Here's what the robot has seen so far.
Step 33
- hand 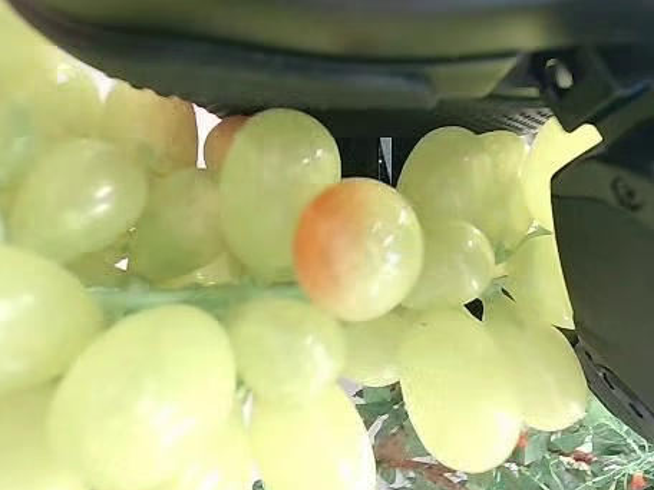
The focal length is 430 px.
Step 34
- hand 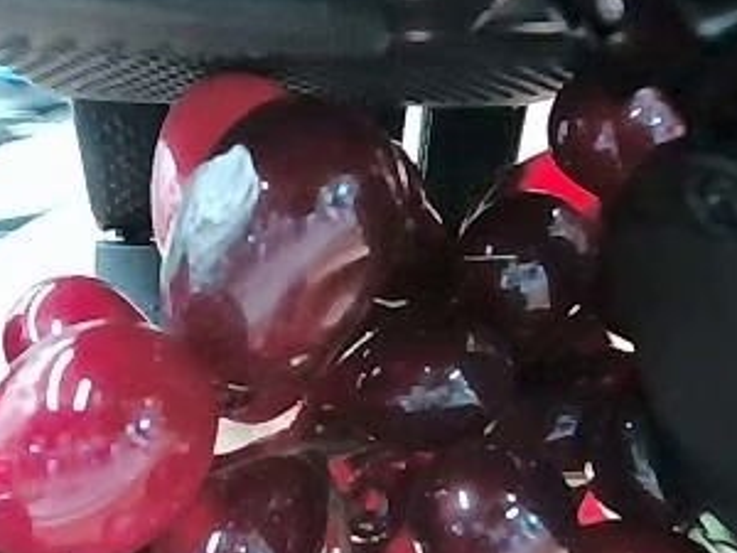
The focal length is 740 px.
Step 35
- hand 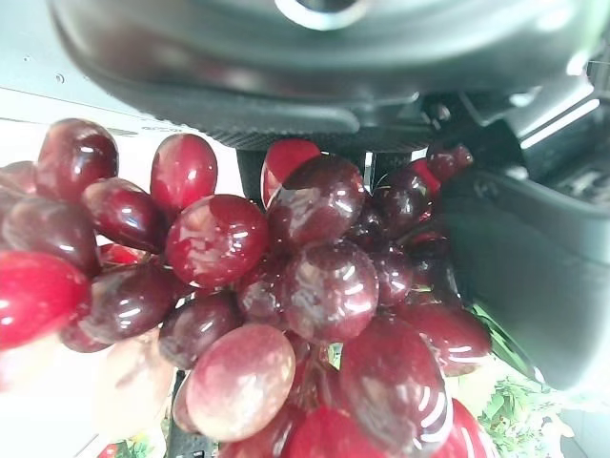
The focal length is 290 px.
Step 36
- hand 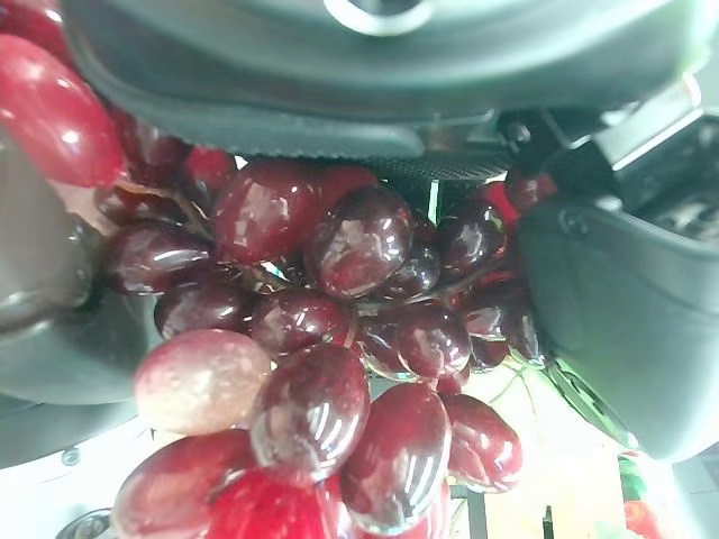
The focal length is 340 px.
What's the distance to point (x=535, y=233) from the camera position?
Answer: 2.8 inches.
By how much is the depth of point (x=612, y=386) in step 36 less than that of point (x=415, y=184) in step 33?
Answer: 0.9 inches.
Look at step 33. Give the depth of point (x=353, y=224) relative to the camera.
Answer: 2.8 inches.
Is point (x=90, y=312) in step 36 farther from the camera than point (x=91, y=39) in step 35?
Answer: Yes.
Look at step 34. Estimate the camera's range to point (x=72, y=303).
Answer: 3.4 inches.
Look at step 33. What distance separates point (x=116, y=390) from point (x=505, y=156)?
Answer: 3.3 inches.
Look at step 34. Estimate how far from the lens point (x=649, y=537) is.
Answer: 3.1 inches.
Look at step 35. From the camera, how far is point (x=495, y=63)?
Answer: 1.6 inches.
